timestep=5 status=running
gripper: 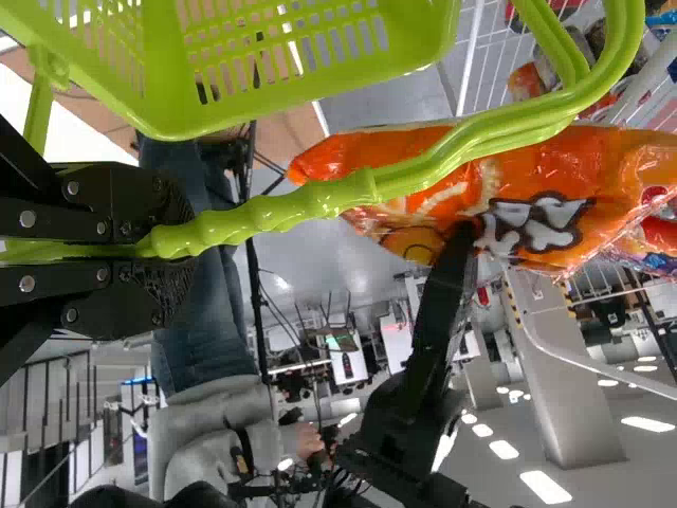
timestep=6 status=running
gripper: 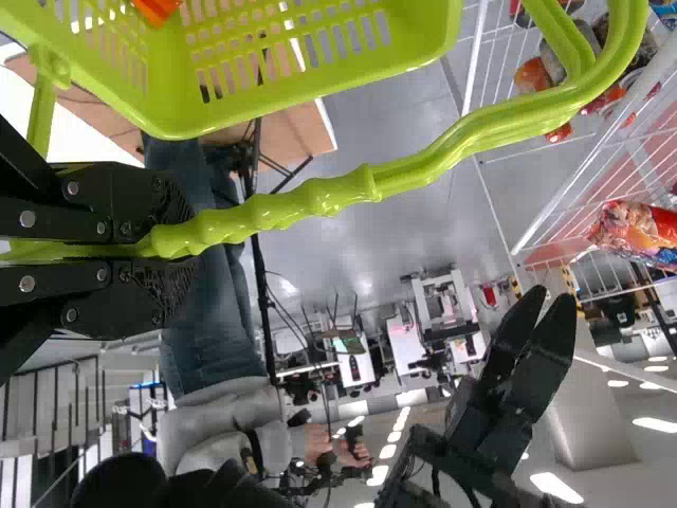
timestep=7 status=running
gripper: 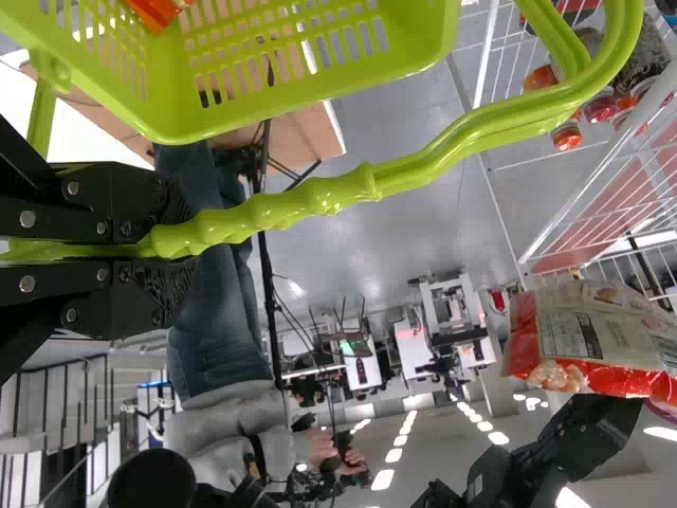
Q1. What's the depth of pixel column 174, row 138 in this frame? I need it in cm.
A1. Approx. 33.0 cm

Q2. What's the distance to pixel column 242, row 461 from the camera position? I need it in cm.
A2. Approx. 102.6 cm

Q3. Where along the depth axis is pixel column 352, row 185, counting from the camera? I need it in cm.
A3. Approx. 15.2 cm

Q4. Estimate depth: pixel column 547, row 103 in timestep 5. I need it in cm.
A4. Approx. 13.9 cm

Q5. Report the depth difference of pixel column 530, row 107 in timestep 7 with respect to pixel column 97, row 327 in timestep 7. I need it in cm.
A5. Approx. 2.2 cm

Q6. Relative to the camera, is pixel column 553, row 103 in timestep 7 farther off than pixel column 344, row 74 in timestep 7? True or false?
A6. False

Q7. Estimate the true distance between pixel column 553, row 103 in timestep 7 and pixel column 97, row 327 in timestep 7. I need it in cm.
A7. Approx. 17.9 cm

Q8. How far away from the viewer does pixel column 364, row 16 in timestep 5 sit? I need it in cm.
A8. Approx. 31.3 cm

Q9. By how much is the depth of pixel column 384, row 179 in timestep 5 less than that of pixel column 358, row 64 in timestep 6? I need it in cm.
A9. 18.9 cm

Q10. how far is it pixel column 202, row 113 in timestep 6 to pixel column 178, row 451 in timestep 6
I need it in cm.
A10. Approx. 94.6 cm

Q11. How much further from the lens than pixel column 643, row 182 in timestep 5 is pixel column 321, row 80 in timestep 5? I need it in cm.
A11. Approx. 11.9 cm

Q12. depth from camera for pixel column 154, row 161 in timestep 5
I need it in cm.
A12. Approx. 119.4 cm

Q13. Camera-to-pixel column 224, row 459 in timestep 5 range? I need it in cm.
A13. Approx. 100.3 cm

